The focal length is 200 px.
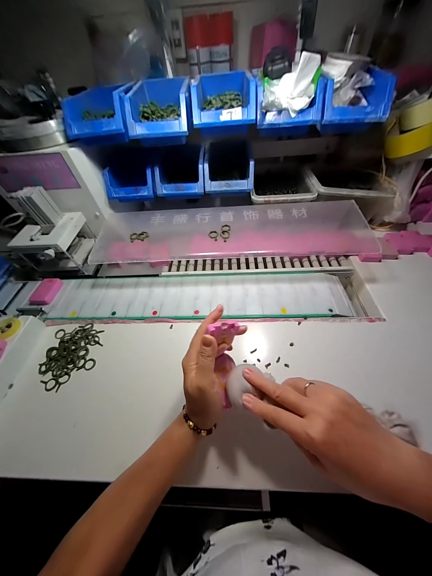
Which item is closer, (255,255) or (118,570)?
(118,570)

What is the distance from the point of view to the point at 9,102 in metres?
0.43

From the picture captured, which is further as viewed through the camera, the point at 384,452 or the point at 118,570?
the point at 118,570

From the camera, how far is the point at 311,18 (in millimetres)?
360

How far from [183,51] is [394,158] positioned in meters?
0.64

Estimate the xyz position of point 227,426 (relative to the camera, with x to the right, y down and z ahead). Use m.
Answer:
(0.017, 0.213, 0.302)

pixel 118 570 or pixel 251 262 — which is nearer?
pixel 118 570

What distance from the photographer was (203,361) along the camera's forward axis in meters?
0.24

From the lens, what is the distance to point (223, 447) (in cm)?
29.3

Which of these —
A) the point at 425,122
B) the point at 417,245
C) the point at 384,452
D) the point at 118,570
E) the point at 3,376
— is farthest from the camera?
the point at 417,245

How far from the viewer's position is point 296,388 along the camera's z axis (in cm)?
24.1

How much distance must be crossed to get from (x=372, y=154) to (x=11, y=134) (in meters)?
0.83

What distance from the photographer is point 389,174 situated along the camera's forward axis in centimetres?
51.2

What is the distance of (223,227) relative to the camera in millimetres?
448

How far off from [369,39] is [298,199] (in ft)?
1.77

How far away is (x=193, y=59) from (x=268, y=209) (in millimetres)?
478

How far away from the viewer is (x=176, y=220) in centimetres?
48.5

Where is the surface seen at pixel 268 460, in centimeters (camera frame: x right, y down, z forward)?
(7.4, 24.6, 27.8)

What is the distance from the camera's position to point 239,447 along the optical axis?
0.29m

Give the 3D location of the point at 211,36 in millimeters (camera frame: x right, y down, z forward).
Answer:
(-12, -670, 521)

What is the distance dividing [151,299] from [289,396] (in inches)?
13.64

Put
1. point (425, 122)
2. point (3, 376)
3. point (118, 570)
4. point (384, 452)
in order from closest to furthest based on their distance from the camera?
point (384, 452), point (118, 570), point (3, 376), point (425, 122)

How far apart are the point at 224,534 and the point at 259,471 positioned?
3.73 inches
